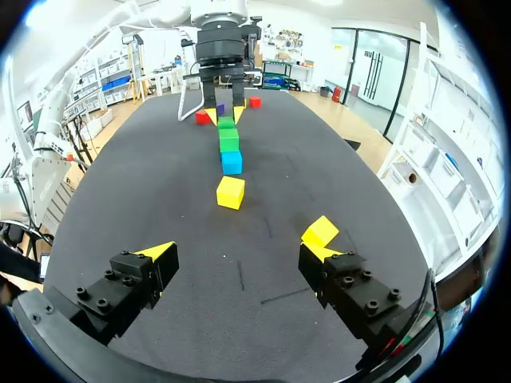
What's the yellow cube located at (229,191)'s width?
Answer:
3.4 cm
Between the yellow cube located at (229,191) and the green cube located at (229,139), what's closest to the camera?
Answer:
the yellow cube
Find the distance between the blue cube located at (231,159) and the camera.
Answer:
26.3 cm
